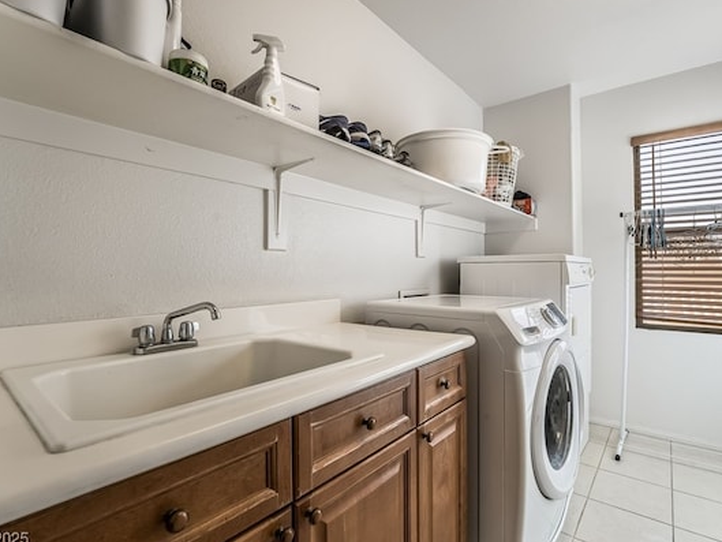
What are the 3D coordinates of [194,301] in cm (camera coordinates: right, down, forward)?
(-52, 9, 121)

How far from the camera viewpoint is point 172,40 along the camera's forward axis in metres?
0.93

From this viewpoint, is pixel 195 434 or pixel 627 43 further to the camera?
pixel 627 43

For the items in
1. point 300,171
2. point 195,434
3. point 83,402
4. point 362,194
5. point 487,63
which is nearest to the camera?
point 195,434

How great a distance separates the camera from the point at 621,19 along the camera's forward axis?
1797mm

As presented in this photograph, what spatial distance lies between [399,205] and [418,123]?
63 centimetres

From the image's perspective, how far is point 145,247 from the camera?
44.2 inches

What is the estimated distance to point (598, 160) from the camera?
106 inches

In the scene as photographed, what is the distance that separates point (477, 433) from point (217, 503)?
1.01 m

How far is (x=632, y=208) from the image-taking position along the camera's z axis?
8.42ft

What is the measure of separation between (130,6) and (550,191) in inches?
97.5

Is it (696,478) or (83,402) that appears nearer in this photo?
(83,402)

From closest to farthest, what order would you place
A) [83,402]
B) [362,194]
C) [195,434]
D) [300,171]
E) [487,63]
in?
[195,434], [83,402], [300,171], [362,194], [487,63]

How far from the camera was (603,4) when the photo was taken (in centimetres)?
170

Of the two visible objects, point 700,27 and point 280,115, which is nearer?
point 280,115

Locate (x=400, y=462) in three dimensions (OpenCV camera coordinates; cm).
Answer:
(11, 51, 99)

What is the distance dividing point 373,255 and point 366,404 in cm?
102

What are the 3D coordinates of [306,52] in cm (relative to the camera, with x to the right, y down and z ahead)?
(-22, -93, 156)

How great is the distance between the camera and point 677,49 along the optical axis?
6.77 feet

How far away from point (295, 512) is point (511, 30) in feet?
7.71

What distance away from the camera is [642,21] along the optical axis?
5.91 ft

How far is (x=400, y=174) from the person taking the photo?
1422 millimetres

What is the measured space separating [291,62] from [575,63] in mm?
1819
